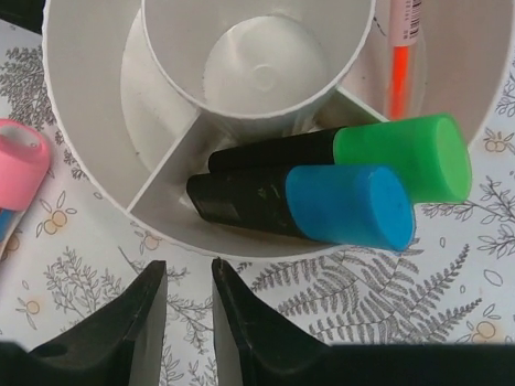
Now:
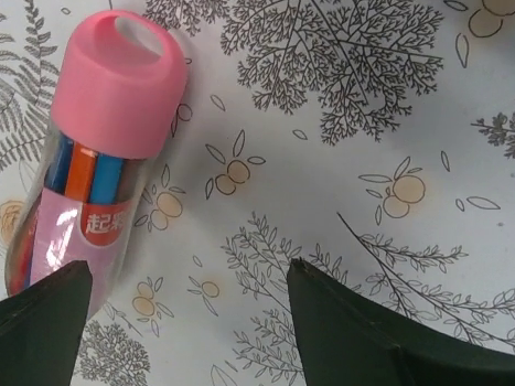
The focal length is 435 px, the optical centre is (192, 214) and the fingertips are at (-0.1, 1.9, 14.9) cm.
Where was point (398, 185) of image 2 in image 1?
[152, 229]
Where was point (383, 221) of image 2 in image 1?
[144, 252]
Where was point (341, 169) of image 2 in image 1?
[120, 218]
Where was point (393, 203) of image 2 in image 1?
[149, 240]
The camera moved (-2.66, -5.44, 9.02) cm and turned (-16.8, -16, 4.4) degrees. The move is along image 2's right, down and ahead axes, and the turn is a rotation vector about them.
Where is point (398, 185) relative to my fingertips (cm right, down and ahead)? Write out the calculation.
Same point in image 1: (152, 229)
Lens distortion: small
With the camera's turn undone = (152, 229) rotated by (16.8, 16, -4.4) degrees = (272, 96)
Disparity in x = 272 - 398 = -126 px
Pixels from centre = 272 - 192 = 80 px
Depth = (focal length * move right - pixels from centre * move ahead) / disparity = (435 * (-2.66) - 80 * 9.02) / (-126) = (-1157.1 - 721.6) / (-126) = -1878.7 / (-126) = 14.9 cm
Right of the camera = (x - centre x) * depth / focal length = (398 - 192) * 14.9 / 435 = 7.1 cm
Down from the camera = (y - centre y) * depth / focal length = (185 - 214) * 14.9 / 435 = -1.0 cm
Offset = (right, down, depth) - fingertips = (7.1, -1.0, 14.9) - (-0.1, 1.9, 14.9) = (7.2, -2.9, 0.0) cm
Between the fingers? no
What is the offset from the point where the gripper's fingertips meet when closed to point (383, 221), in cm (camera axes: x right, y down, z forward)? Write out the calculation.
Same point in image 1: (144, 252)
Lens distortion: small
With the camera's turn undone = (144, 252) rotated by (16.8, 16, -4.4) degrees = (265, 121)
Disparity in x = 265 - 383 = -118 px
Pixels from centre = 265 - 192 = 73 px
Depth = (focal length * move right - pixels from centre * move ahead) / disparity = (435 * (-2.66) - 73 * 9.02) / (-118) = (-1157.1 - 658.46) / (-118) = -1815.56 / (-118) = 15.4 cm
Right of the camera = (x - centre x) * depth / focal length = (383 - 192) * 15.4 / 435 = 6.8 cm
Down from the camera = (y - centre y) * depth / focal length = (221 - 214) * 15.4 / 435 = 0.2 cm
Offset = (right, down, depth) - fingertips = (6.8, 0.2, 15.4) - (-0.1, 1.9, 14.9) = (6.9, -1.7, 0.5) cm
Between the fingers? no
